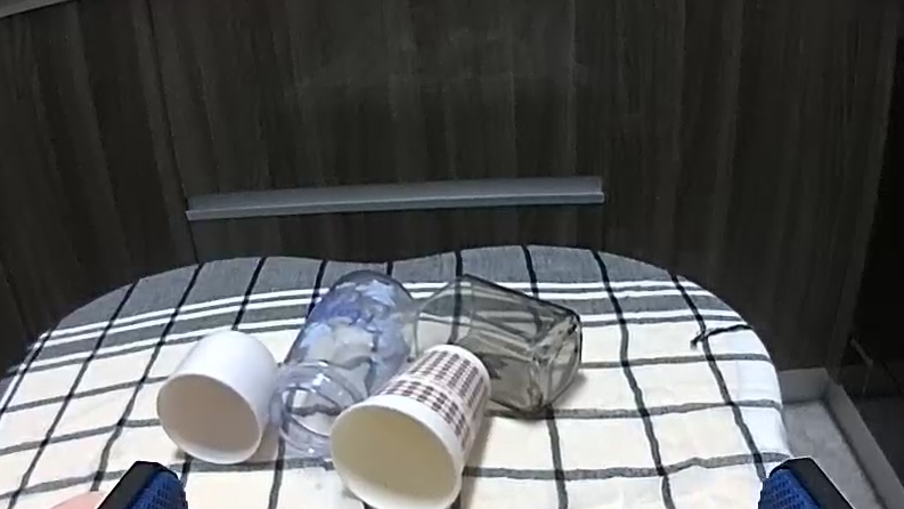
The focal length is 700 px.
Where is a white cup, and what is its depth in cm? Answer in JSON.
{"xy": [401, 449], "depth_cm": 35.6}
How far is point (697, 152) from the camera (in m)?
0.914
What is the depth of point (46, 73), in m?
0.858
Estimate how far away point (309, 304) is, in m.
0.577
